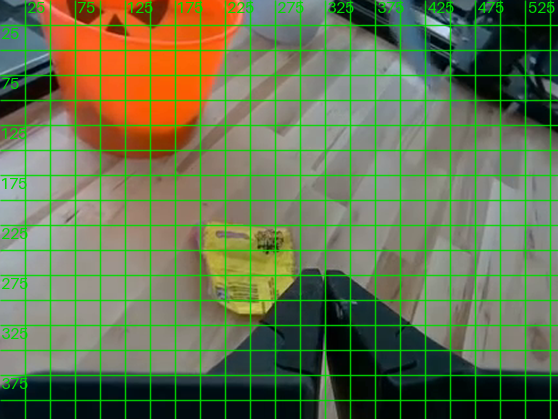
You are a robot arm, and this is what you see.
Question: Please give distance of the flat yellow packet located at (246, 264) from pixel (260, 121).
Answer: Going straight from the flat yellow packet located at (246, 264) to pixel (260, 121) covers 18.0 cm.

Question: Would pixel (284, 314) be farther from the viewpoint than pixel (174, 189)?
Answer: No.

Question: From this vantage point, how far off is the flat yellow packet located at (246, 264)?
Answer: Seen from the camera, the flat yellow packet located at (246, 264) lies at a depth of 30.6 cm.

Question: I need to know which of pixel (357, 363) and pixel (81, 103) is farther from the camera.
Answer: Of pixel (357, 363) and pixel (81, 103), the more distant from the viewpoint is pixel (81, 103).

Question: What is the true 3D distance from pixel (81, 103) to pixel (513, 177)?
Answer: The vector from pixel (81, 103) to pixel (513, 177) has a length of 47.1 cm.

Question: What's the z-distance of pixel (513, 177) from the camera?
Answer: From the viewpoint of this photo, pixel (513, 177) is 50.3 cm away.

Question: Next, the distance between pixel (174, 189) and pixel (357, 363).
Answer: Measured point to point, pixel (174, 189) and pixel (357, 363) are 29.2 cm apart.

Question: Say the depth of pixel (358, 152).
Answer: The picture puts pixel (358, 152) at a depth of 44.6 cm.

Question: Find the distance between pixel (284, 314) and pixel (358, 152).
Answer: Between pixel (284, 314) and pixel (358, 152), the distance is 38.6 cm.

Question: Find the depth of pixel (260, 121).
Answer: The z-distance from the camera to pixel (260, 121) is 43.2 cm.

